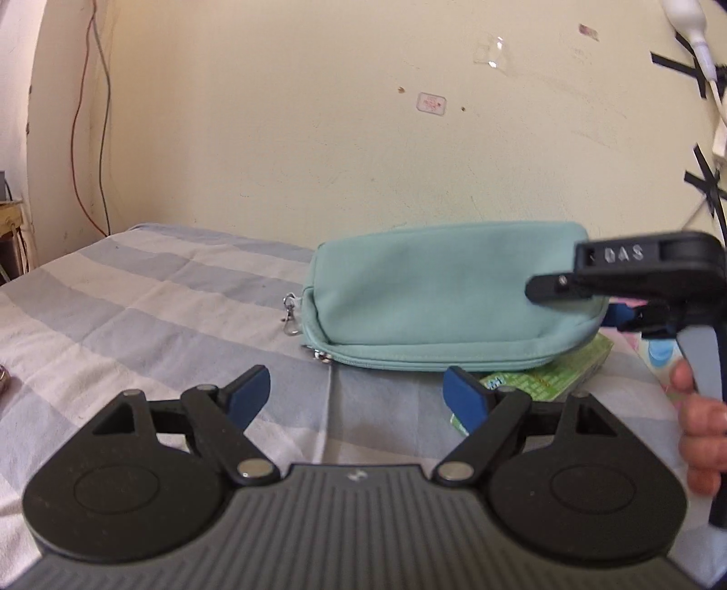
How long would a straight line from the point at (369, 453) to the mint fabric zip pouch at (436, 290) be? Roughly is fine.
11 centimetres
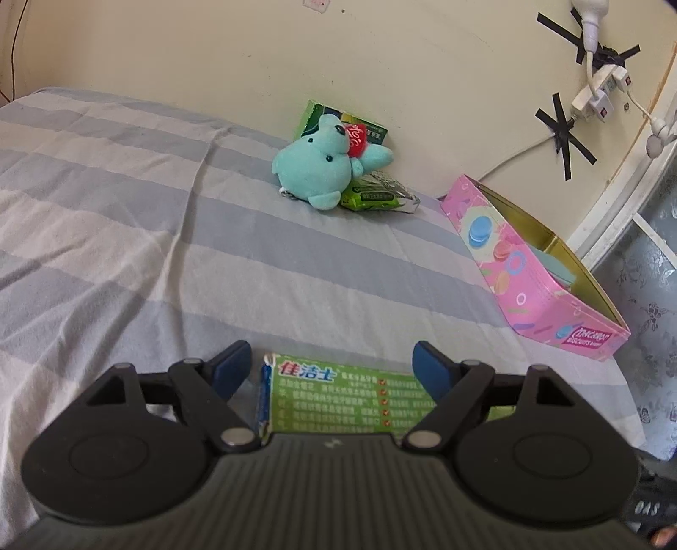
How long would a straight line from the point at (427, 104) to the green carton at (377, 133) be? Roughly is fine.
10 centimetres
